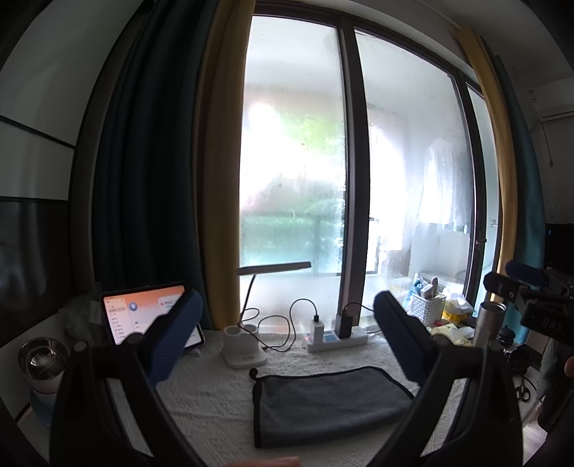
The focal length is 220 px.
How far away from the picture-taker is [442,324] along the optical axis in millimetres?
543

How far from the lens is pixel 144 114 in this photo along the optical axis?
17.36 inches

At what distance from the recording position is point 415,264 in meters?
0.845

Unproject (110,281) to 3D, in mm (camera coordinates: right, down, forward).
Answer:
(-502, 139, 472)

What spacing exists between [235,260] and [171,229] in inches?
7.36

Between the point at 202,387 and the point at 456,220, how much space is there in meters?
1.246

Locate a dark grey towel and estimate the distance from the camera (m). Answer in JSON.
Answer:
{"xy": [330, 404], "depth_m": 0.319}

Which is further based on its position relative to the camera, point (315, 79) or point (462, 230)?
point (462, 230)

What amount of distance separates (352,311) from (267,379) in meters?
0.453

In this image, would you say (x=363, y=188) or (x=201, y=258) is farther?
(x=363, y=188)

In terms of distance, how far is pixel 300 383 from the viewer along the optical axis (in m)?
0.391

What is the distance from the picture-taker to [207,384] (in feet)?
1.185

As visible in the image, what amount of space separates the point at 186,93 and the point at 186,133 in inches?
4.38

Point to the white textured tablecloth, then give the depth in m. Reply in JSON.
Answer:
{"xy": [212, 392], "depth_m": 0.341}

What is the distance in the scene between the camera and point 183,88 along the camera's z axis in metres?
0.420

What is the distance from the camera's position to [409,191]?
0.797 metres

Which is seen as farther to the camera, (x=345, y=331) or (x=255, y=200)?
(x=255, y=200)

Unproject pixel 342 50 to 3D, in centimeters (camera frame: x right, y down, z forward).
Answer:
(25.4, -80.4, 69.4)

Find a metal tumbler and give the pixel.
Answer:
(489, 323)

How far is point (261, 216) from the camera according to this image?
72.7cm
